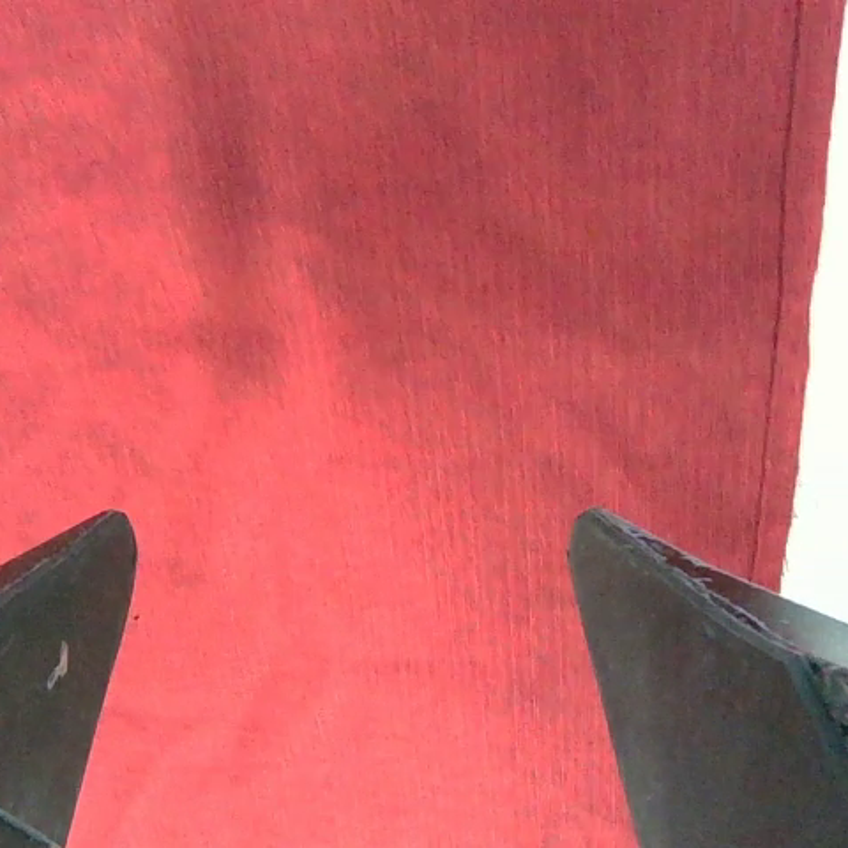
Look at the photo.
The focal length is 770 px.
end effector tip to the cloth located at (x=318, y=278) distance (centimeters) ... 9
